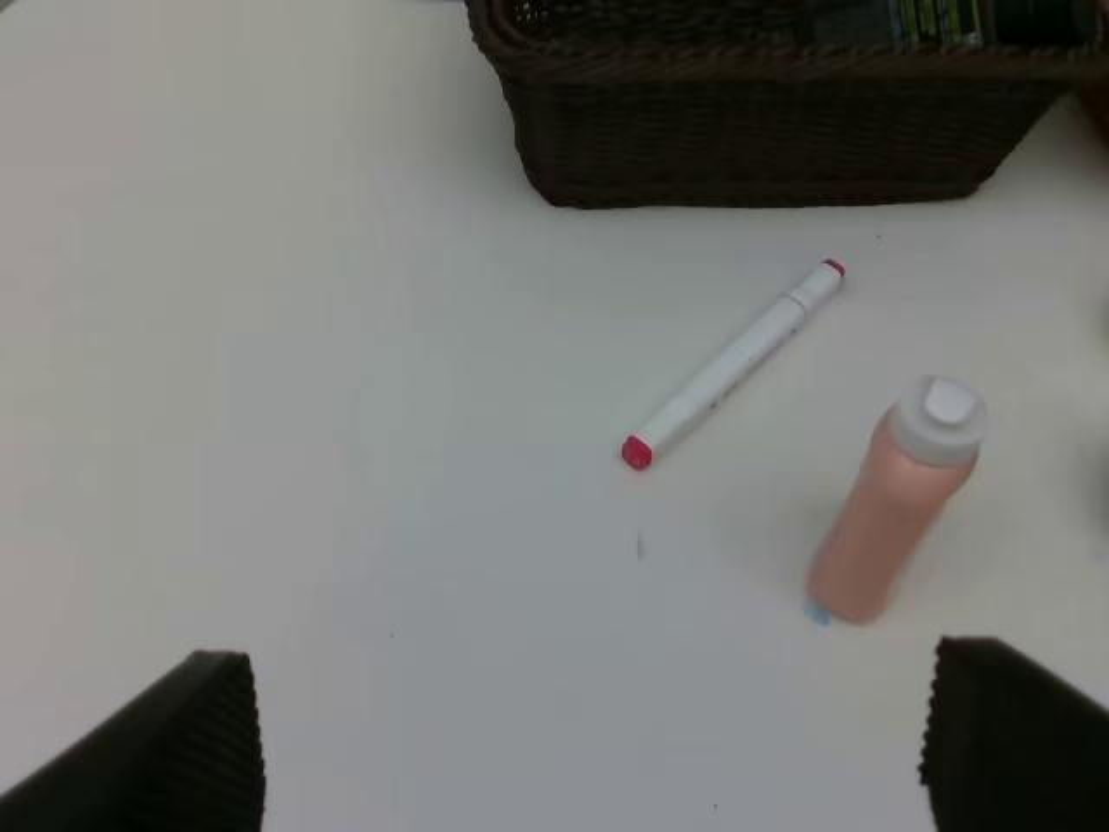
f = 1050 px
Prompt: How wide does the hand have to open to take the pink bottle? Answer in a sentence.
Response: The width across the pink bottle works out to 2.8 cm.

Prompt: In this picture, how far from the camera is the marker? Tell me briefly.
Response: The camera is separated from the marker by 46.3 cm.

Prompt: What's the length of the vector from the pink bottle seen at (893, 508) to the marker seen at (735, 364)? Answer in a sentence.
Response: Measured point to point, the pink bottle and the marker are 12.6 cm apart.

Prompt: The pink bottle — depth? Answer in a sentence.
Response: From the lens, the pink bottle is about 35.5 cm away.

